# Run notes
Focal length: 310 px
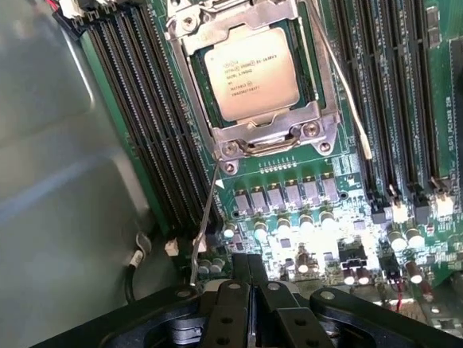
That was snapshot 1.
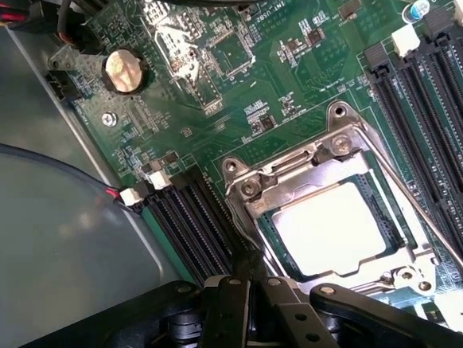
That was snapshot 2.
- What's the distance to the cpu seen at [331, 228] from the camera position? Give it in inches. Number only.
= 5.9
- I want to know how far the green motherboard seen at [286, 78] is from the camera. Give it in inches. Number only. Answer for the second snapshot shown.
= 5.5
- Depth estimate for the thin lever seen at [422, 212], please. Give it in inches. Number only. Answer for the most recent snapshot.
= 4.8
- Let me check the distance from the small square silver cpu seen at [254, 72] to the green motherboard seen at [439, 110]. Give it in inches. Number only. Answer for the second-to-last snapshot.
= 3.8
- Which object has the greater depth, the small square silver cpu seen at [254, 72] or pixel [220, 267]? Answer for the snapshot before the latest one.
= pixel [220, 267]
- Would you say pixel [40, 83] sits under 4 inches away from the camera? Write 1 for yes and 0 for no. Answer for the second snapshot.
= 0
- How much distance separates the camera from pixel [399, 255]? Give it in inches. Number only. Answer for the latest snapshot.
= 5.7
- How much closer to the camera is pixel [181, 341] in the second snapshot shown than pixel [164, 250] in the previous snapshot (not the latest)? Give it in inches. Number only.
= 4.9
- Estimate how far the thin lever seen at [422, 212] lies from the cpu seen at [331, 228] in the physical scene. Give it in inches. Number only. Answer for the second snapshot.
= 1.6
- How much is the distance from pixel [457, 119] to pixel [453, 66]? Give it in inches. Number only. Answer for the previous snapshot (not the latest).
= 1.0
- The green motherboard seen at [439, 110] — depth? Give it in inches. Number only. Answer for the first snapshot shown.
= 6.3
